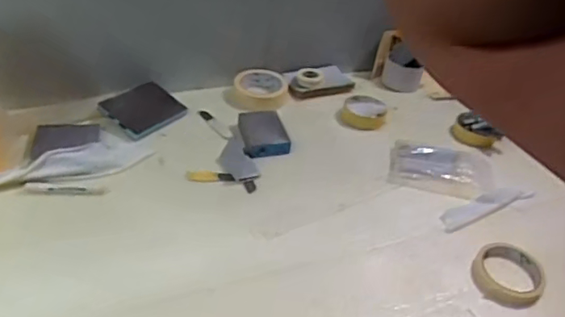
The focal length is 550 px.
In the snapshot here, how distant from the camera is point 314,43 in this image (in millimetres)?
1230

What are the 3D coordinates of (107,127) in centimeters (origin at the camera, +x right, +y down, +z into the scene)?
(-28.2, -5.1, 89.6)

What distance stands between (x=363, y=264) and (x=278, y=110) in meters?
0.32

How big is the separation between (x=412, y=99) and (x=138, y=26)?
576mm

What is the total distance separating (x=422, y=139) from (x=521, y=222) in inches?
7.91

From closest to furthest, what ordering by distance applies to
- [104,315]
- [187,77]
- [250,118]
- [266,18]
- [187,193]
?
[104,315] < [187,193] < [250,118] < [266,18] < [187,77]

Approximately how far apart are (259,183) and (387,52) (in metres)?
0.39

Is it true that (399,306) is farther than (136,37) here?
No

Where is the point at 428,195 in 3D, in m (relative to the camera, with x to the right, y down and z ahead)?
(0.219, 0.055, 0.828)

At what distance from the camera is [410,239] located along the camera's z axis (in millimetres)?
777

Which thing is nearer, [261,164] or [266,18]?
[261,164]

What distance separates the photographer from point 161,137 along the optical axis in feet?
2.92

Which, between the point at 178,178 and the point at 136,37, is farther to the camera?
the point at 136,37

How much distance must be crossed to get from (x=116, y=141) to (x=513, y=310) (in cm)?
61.7

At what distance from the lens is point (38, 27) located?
1158 millimetres

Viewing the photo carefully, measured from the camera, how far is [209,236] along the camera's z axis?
0.74m

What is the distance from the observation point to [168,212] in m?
0.77

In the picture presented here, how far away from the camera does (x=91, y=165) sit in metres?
0.81

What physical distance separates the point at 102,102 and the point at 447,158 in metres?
0.56

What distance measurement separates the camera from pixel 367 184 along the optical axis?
0.84 metres

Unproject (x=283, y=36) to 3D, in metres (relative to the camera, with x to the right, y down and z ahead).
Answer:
(0.003, -0.255, 1.161)

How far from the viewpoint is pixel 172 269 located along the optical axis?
0.69 meters

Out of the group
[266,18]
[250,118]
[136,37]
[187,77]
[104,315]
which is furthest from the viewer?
[187,77]
